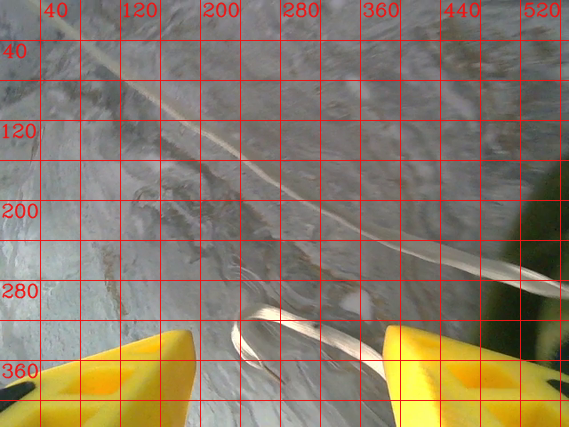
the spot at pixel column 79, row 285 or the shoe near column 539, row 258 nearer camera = The shoe near column 539, row 258
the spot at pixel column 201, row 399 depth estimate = 9.2 inches
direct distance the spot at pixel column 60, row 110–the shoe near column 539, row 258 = 19.3 inches
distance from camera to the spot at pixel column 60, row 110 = 16.3 inches
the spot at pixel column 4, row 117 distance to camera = 17.6 inches
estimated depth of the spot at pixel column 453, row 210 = 9.1 inches
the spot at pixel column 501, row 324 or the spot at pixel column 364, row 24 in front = The spot at pixel column 501, row 324
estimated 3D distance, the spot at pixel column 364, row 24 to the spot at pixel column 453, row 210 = 7.8 inches
